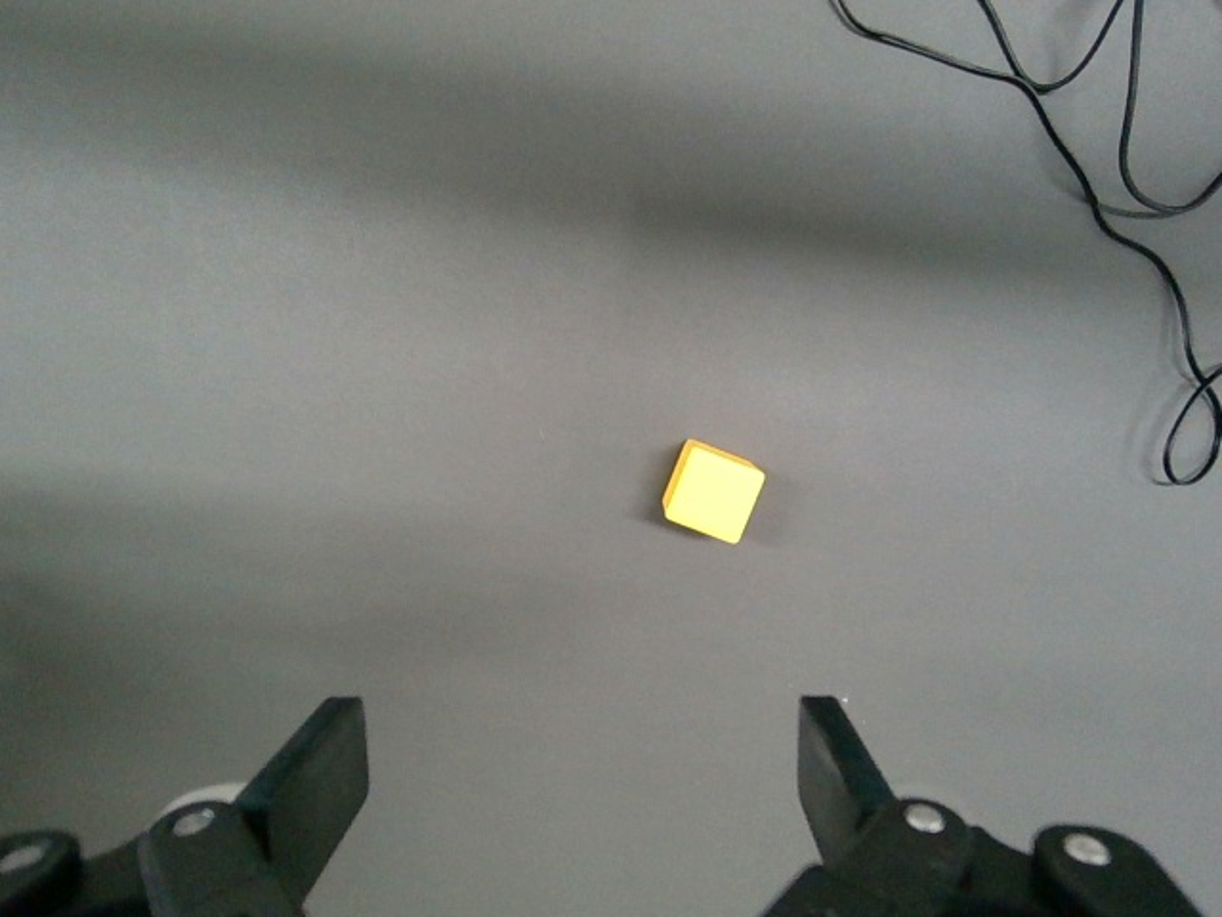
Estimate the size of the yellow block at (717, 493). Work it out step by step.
True size ≈ 5.4 cm
Edge pixels: (673, 476), (753, 508)
Size in pixels = √((753 − 673)² + (508 − 476)²) = 86 px
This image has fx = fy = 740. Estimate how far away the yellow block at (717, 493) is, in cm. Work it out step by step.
Distance = focal length × true size ÷ size in pixels = 740 × 5.4 ÷ 86 = 46.5 cm
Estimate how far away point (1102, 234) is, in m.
0.495
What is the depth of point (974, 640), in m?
0.533
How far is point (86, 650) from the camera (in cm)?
53.8
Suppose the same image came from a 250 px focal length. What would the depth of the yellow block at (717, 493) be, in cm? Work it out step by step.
Distance = focal length × true size ÷ size in pixels = 250 × 5.4 ÷ 86 = 15.7 cm
